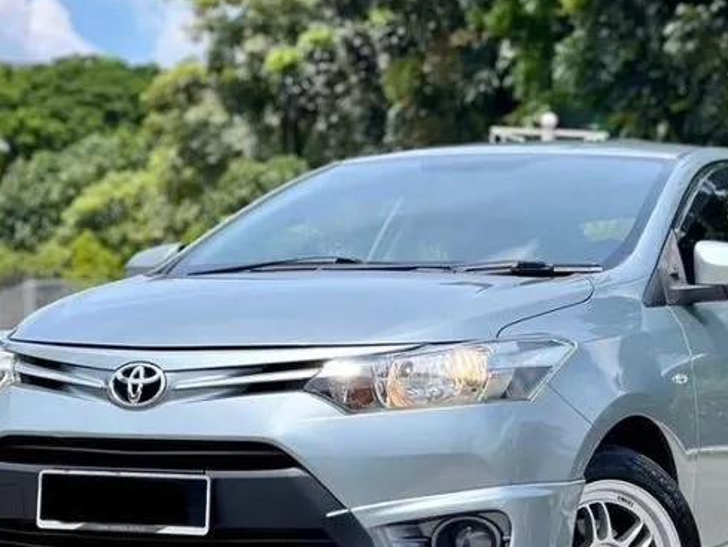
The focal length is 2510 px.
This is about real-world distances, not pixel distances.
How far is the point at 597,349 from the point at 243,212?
6.18 feet

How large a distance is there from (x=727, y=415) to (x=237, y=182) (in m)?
51.4

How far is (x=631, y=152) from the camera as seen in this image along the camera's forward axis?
7818mm

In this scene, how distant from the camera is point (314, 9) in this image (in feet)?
172

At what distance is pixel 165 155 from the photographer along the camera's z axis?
63751 mm

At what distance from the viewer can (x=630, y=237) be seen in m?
7.16

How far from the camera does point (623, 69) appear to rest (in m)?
30.7

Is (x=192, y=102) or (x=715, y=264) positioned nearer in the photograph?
(x=715, y=264)

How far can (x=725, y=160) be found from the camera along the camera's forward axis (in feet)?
26.1

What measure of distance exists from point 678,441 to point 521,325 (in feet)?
2.46

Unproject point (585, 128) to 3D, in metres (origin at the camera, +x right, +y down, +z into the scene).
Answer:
(3.35, -2.18, 37.81)

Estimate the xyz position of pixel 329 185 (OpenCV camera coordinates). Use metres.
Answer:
(-0.11, -0.28, 8.06)

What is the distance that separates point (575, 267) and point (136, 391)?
54.5 inches

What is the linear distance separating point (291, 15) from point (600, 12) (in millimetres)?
26138

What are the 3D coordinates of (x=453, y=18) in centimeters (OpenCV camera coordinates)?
(141, -403, 3964)

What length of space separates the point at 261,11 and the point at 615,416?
50097 mm

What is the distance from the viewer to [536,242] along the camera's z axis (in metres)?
7.17

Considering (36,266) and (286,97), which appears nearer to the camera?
(286,97)

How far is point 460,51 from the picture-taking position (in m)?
39.2

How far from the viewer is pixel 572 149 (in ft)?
25.8

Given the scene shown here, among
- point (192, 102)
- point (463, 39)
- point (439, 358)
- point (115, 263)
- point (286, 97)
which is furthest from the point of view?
point (115, 263)

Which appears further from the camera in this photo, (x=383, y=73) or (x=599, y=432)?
(x=383, y=73)

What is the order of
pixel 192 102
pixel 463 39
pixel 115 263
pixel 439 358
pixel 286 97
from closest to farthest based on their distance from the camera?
pixel 439 358 < pixel 463 39 < pixel 286 97 < pixel 192 102 < pixel 115 263
